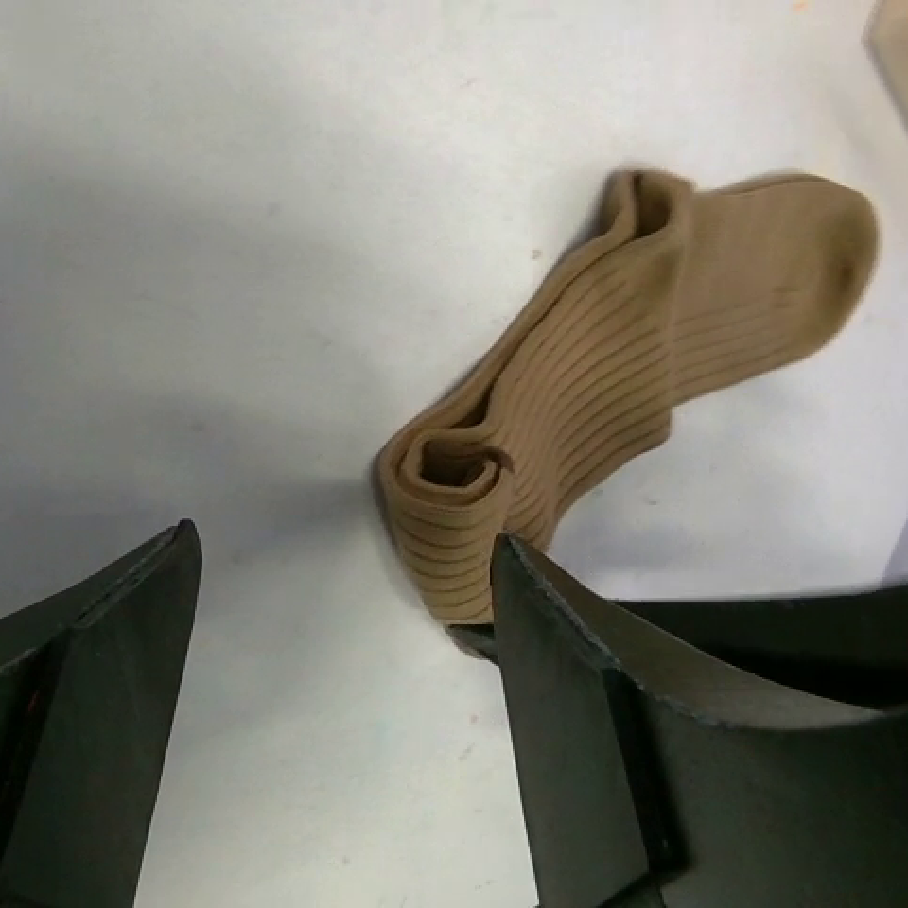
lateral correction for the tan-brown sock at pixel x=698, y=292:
right
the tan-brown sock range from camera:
0.258 meters
